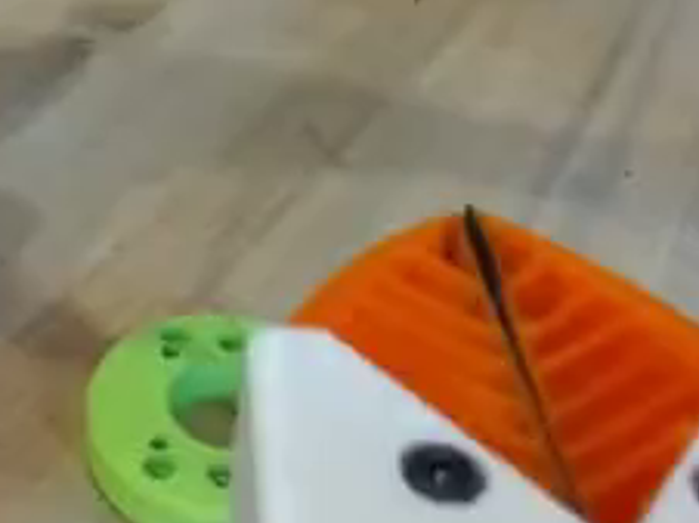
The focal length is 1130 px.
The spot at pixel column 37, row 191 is 0.00m above the tabletop.
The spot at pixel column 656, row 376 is 0.21m above the tabletop.
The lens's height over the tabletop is 0.28m.
